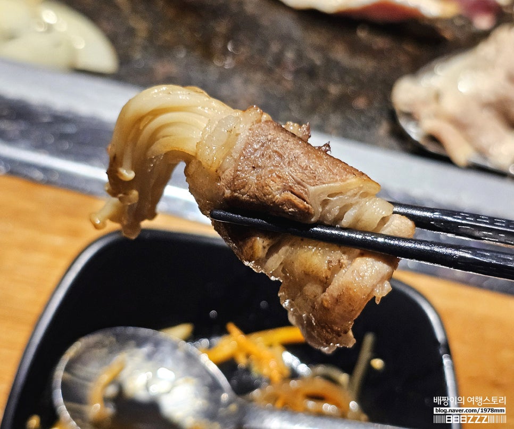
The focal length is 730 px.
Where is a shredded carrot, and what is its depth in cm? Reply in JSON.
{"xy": [256, 349], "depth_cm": 25.1}
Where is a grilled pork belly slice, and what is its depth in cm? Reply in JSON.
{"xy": [259, 187], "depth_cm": 16.8}
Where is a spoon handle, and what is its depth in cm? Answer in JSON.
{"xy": [299, 421], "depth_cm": 20.6}
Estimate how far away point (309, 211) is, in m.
0.17
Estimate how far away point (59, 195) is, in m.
0.27
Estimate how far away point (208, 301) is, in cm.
25.7
